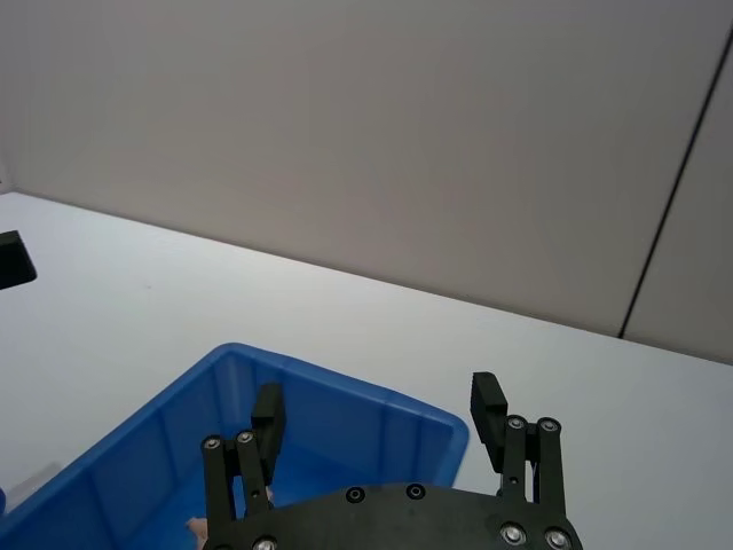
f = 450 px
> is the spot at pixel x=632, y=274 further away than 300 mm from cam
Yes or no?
Yes
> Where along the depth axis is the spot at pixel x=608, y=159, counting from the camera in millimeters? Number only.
410
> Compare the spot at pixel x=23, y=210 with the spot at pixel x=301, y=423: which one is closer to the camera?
spot at pixel x=301, y=423
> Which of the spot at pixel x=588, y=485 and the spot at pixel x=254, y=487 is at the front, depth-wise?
spot at pixel x=254, y=487
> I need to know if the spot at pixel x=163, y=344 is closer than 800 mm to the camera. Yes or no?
Yes
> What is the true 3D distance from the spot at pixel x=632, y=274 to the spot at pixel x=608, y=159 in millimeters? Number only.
118
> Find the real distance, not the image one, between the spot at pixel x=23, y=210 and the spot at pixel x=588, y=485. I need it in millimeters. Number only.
821
